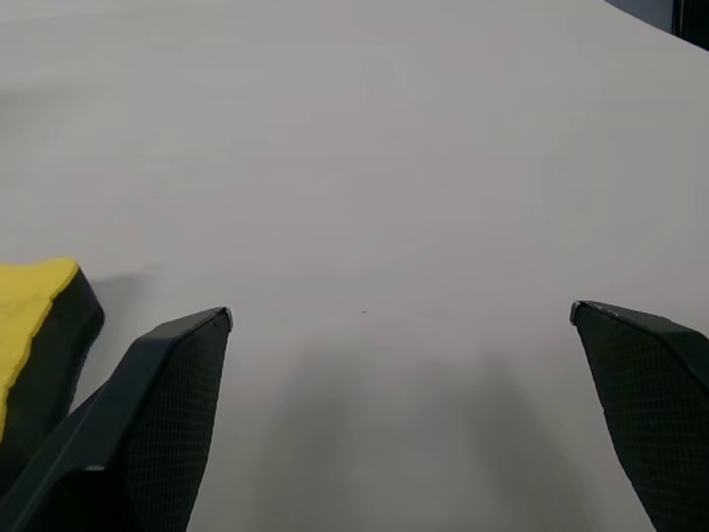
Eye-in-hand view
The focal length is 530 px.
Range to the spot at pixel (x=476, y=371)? 136 millimetres
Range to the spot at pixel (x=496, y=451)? 120 millimetres
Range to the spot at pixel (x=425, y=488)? 115 millimetres
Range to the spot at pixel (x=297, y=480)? 114 millimetres
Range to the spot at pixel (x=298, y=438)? 121 millimetres
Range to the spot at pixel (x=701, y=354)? 73 millimetres
